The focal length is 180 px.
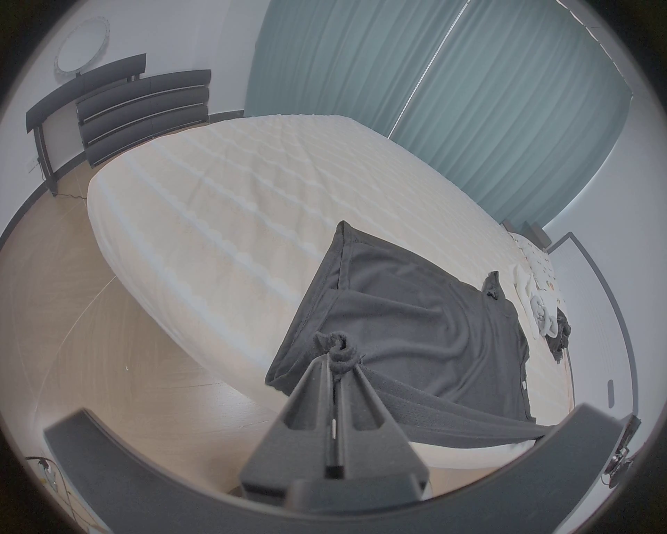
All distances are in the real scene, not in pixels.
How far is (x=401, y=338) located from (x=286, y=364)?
0.495 feet

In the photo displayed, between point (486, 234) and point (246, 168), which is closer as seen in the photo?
point (246, 168)

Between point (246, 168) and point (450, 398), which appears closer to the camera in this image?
point (450, 398)

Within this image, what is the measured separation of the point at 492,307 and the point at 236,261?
0.557 meters

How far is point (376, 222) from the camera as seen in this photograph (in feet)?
1.205

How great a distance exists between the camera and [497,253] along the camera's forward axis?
2.086ft

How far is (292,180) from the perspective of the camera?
348 mm

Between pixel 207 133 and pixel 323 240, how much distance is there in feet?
1.519

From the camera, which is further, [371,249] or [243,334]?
[371,249]

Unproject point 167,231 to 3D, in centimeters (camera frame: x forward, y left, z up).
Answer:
(18.9, 22.5, 4.9)

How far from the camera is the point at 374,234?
340mm

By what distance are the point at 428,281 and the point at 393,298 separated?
0.105 metres

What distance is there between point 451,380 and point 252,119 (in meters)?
0.875

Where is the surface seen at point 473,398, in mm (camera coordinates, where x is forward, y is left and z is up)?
(197, -221, -205)

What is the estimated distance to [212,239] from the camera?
211mm

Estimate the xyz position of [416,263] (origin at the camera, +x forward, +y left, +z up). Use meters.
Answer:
(0.323, -0.158, 0.008)

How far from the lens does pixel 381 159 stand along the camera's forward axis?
67.1cm

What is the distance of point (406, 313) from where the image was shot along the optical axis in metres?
0.250

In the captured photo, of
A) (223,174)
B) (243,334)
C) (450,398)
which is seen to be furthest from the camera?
(223,174)

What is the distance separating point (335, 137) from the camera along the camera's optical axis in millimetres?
636

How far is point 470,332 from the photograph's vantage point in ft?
0.913

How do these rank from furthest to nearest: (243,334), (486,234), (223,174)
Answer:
(486,234) > (223,174) > (243,334)

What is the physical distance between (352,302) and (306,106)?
6.588 feet
